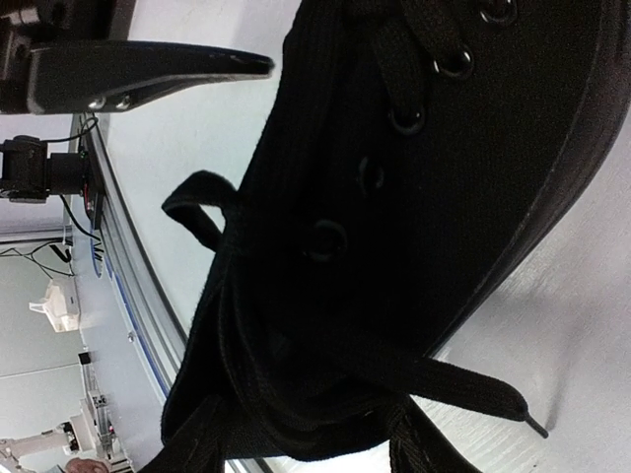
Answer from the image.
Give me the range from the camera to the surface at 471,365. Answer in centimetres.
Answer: 9.9 centimetres.
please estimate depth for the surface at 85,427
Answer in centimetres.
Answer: 69.4 centimetres.
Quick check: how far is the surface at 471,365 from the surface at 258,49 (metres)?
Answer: 0.178 metres.
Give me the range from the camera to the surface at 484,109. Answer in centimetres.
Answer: 5.9 centimetres.
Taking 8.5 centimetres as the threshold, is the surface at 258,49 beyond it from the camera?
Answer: Yes.
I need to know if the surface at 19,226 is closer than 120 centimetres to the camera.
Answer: Yes.
